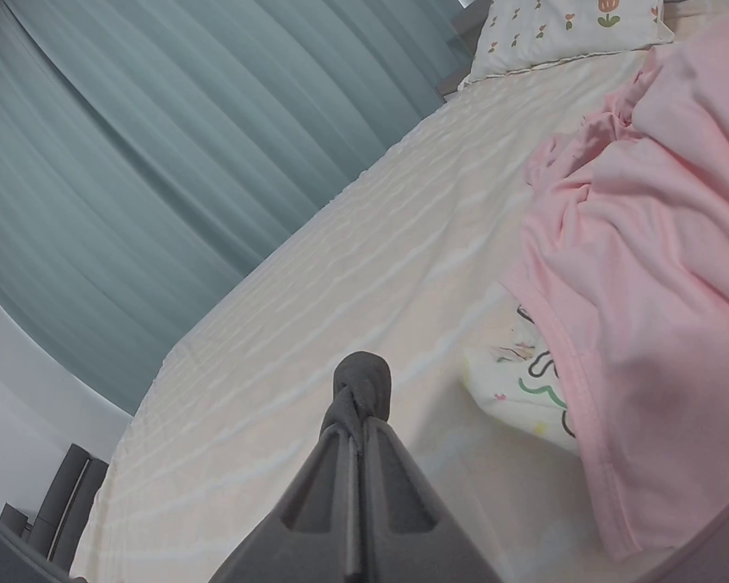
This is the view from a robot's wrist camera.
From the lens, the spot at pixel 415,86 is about 108 cm away.
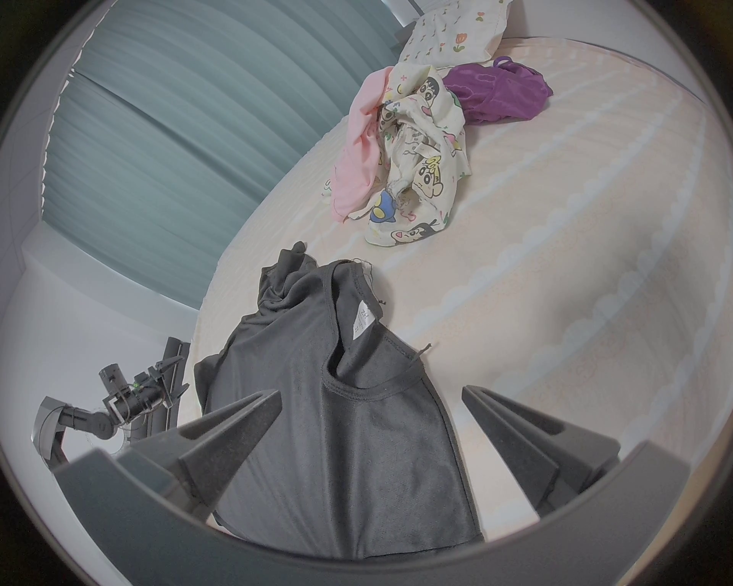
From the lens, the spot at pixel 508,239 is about 14 cm away.
